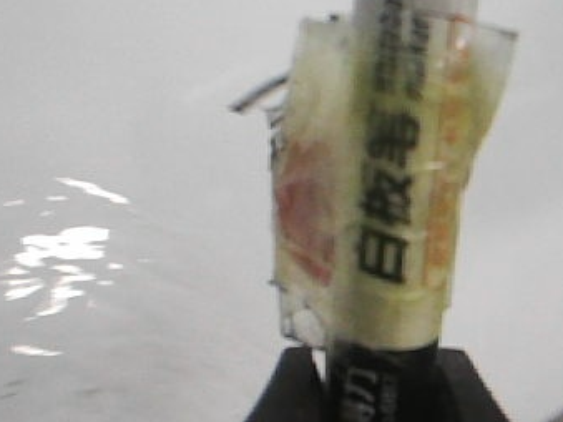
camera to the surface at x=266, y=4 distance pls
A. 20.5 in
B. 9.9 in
B
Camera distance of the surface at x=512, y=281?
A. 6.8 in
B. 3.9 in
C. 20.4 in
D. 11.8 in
D
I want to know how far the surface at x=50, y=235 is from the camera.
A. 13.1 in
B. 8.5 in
B
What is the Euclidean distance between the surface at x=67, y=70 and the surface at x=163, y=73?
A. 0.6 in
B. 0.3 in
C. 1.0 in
C
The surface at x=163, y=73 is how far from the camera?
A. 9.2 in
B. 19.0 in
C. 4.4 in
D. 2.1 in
A
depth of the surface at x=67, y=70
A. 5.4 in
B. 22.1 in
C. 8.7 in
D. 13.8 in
C
